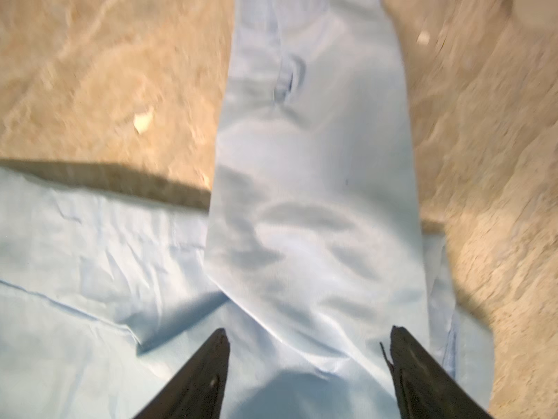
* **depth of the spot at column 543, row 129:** 0.147 m
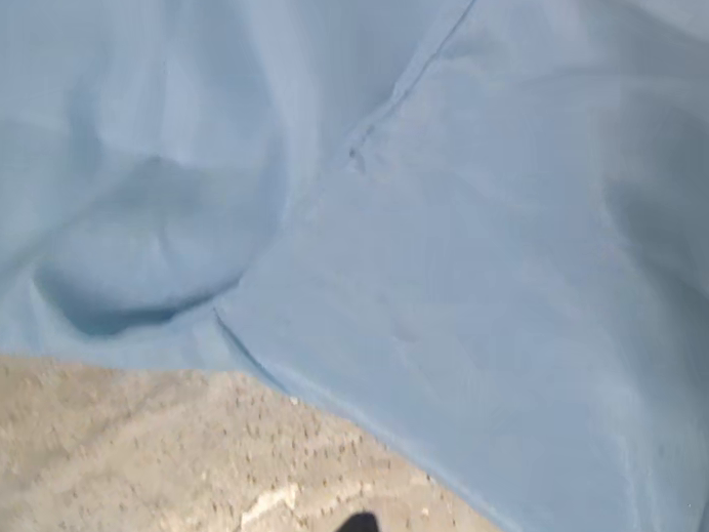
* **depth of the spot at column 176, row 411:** 0.310 m
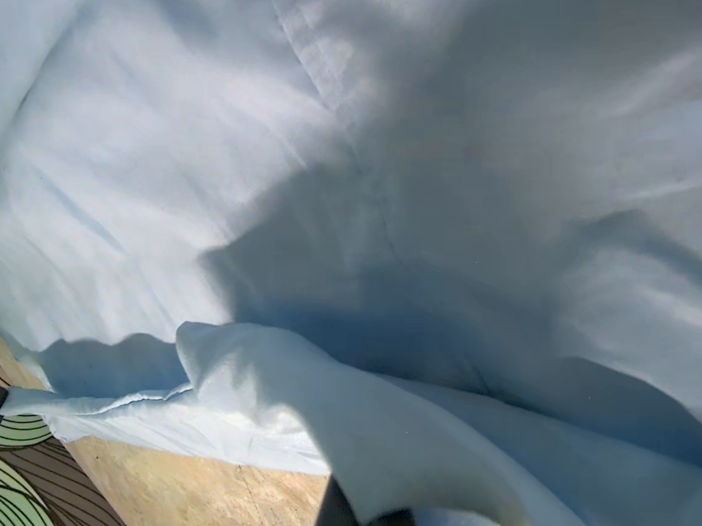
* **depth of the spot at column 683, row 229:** 0.112 m
